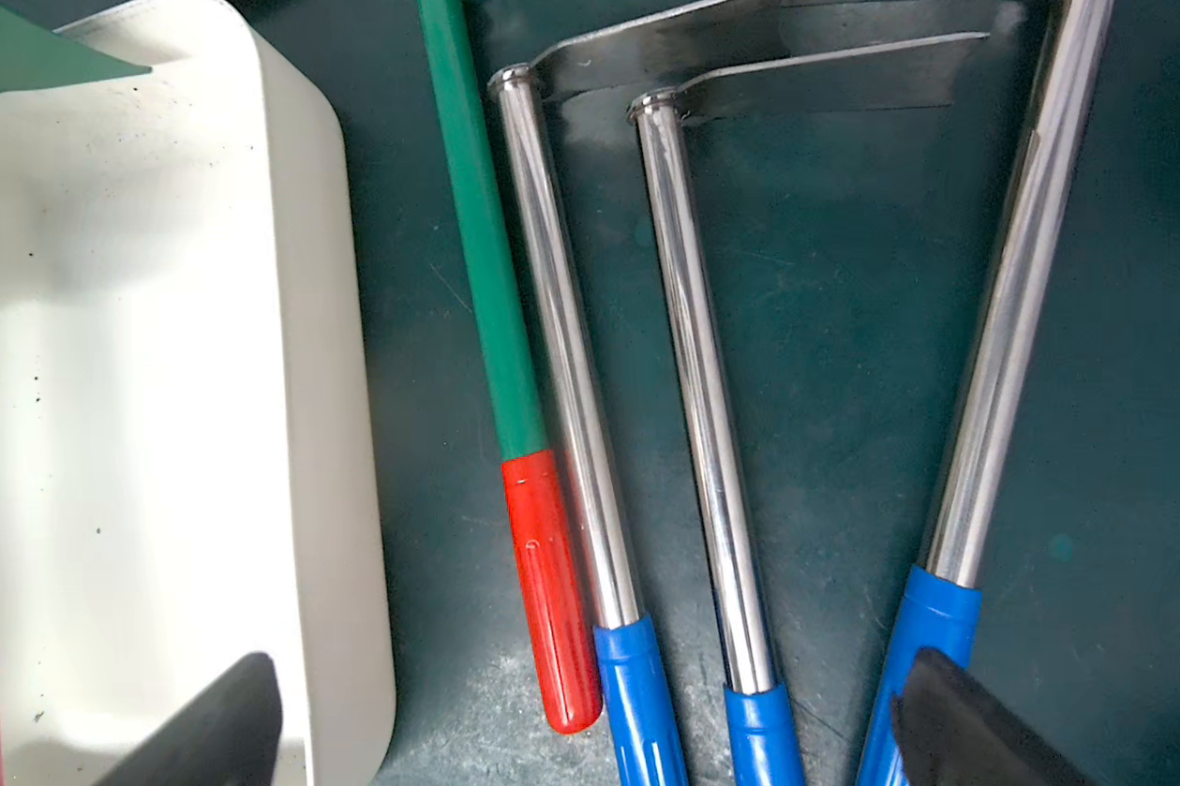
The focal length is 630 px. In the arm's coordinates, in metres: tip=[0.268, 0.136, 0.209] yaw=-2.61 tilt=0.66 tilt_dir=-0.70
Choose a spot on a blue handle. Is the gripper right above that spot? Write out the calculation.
Blue handle: at (940, 608)
Where the gripper would land: (689, 522)
Gap right in the picture ≈ 0.094 m
Gap up in the picture ≈ -0.023 m
Picture right, in the arm's axes = (cos(yaw), sin(yaw)) = (cos(-2.61), sin(-2.61)) = (-0.862, -0.507)
Picture up, in the arm's axes = (-sin(yaw), cos(yaw)) = (0.507, -0.862)
Move = gap right × picture right + gap up × picture up = 0.094 × (-0.862, -0.507) + (-0.023) × (0.507, -0.862) = (-0.093, -0.028) m
New position = tip + move = (0.268, 0.136) + (-0.093, -0.028) = (0.175, 0.108) m
Length of the move = √((-0.093)² + (-0.028)²) = 0.097 m
Lined up (within 0.02 m)? 0.097 ≥ 0.02, so no
